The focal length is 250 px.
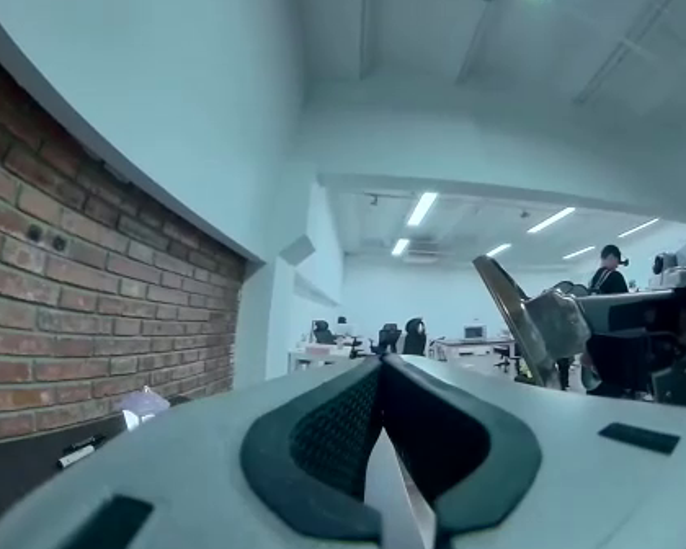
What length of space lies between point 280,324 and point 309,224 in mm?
672

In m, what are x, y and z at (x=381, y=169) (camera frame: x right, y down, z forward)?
(0.275, -0.771, 1.679)

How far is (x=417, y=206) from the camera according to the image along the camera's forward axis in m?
3.586

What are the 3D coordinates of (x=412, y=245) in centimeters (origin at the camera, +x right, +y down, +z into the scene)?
(142.5, -57.2, 490.9)

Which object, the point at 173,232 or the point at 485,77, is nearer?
the point at 173,232

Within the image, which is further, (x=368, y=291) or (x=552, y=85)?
(x=368, y=291)

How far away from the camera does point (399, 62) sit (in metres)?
1.729

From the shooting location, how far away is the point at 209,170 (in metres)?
0.812

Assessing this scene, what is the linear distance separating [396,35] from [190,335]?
2535 mm

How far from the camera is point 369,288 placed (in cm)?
519.2

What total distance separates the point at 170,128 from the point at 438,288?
5216 mm

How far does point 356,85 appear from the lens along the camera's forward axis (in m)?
1.801

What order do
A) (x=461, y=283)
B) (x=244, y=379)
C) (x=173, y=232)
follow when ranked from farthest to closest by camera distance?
1. (x=461, y=283)
2. (x=244, y=379)
3. (x=173, y=232)

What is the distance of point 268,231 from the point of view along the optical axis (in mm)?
1472

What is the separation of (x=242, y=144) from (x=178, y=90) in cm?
45.9

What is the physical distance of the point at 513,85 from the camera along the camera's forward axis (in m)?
1.756

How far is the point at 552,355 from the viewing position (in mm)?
160

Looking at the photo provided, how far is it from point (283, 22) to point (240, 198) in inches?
46.04

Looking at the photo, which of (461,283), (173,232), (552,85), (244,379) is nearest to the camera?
(173,232)

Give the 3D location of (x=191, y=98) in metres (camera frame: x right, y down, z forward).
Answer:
(-0.504, -0.538, 0.614)

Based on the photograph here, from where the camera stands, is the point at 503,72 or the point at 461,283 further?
the point at 461,283

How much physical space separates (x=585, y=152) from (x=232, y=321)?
3431mm

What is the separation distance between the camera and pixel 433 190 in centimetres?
183.4
